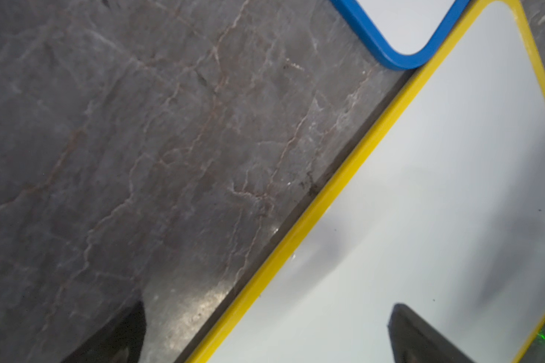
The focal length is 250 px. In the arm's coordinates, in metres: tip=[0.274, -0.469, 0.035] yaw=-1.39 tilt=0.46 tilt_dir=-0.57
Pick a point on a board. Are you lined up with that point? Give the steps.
Board: pixel (420, 210)
Going straight down, the gripper lands at: (249, 299)
Error right in the picture ≈ 0.090 m
Error up in the picture ≈ 0.030 m
Picture right, in the arm's axes = (cos(yaw), sin(yaw)) = (cos(-1.39), sin(-1.39)) = (0.180, -0.984)
Picture up, in the arm's axes = (-sin(yaw), cos(yaw)) = (0.984, 0.180)
Move = error right · picture right + error up · picture up = 0.090 · (0.180, -0.984) + 0.030 · (0.984, 0.180) = (0.046, -0.083) m
New position = tip + move = (0.274, -0.469) + (0.046, -0.083) = (0.320, -0.552) m
Length of the move = √(0.046² + (-0.083)²) = 0.095 m
Lined up (within 0.02 m)? 0.095 ≥ 0.02, so no
